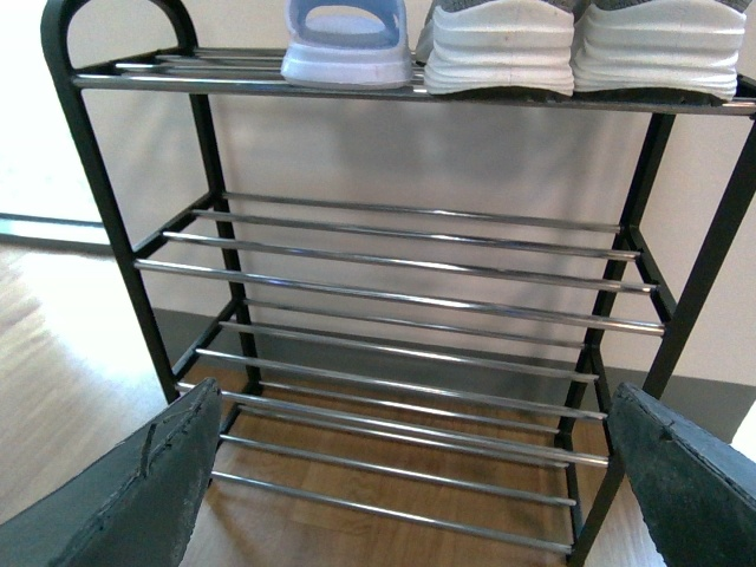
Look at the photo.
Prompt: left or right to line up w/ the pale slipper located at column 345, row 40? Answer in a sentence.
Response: Relative to my fingers, the pale slipper located at column 345, row 40 is on my left.

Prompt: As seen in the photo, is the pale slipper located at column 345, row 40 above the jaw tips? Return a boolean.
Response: True.

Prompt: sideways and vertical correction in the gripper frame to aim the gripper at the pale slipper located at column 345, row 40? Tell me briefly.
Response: Go 3.1 centimeters to the left and 5.7 centimeters up.

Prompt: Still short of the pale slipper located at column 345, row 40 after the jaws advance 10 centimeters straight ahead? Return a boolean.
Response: true

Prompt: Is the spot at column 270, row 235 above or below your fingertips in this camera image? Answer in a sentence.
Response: The spot at column 270, row 235 appears above the fingertips in the camera image.

